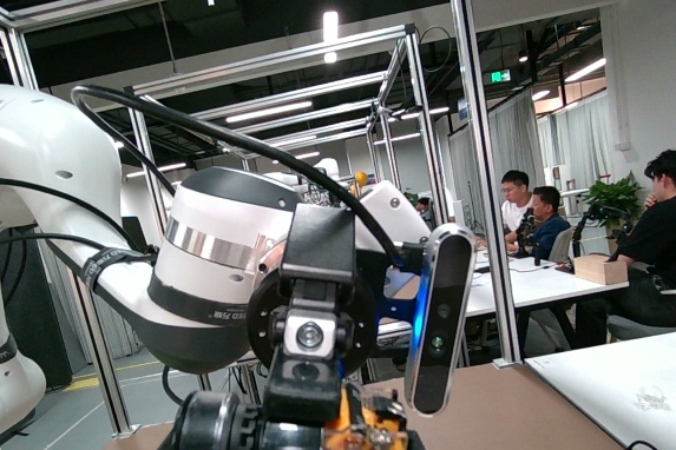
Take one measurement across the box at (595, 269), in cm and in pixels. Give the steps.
Physical size ≈ 24.3 cm
Opposite edges: (575, 269), (627, 269)
Apparent size = 627 - 575 = 52 px
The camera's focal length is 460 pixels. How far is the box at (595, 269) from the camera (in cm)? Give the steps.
Distance = focal length × physical size / apparent size = 460 × 24.3 / 52 = 215.0 cm
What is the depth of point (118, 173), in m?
0.47
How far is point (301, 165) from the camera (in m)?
0.21
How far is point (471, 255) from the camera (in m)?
0.23
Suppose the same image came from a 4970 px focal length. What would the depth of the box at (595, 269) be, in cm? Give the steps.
Distance = focal length × physical size / apparent size = 4970 × 24.3 / 52 = 2322.5 cm
